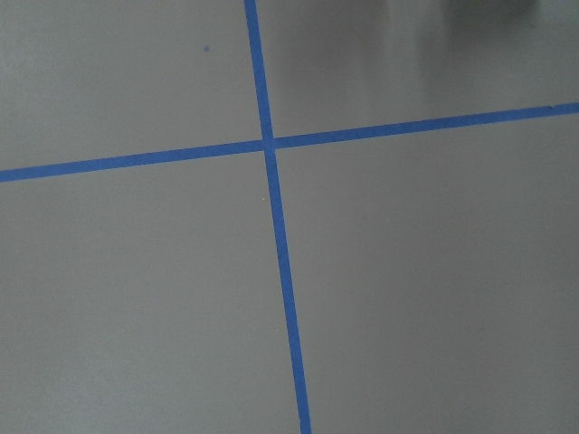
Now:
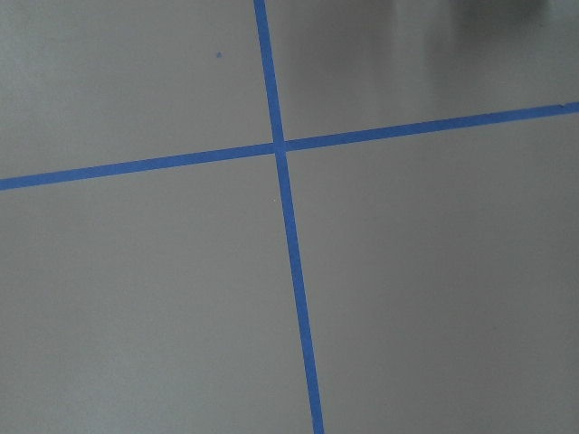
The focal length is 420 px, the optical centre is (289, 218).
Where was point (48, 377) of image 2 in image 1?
[26, 380]
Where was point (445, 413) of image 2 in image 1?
[432, 414]
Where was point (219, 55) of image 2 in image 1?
[207, 49]
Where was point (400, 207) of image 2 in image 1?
[390, 207]
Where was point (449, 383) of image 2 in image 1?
[436, 384]
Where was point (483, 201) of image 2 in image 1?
[472, 201]
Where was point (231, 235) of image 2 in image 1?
[218, 234]
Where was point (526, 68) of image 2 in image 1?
[516, 68]
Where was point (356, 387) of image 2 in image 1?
[344, 388]
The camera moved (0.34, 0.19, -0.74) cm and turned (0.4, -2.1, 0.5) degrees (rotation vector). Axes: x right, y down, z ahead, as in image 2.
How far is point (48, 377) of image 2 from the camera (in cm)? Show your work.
Same point in image 1: (26, 380)
Lens distortion: small
Without the rotation = (26, 380) rotated by (-0.4, 2.1, -0.5) degrees = (48, 382)
Shift in y = 382 − 377 = 5 px, too small to triangulate
Estimated depth ≈ 39.4 cm
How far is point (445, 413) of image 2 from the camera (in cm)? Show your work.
Same point in image 1: (432, 414)
Lens distortion: small
Without the rotation = (432, 414) rotated by (-0.4, 2.1, -0.5) degrees = (452, 419)
Shift in x = 452 − 445 = 7 px, too small to triangulate
Estimated depth ≈ 40.0 cm
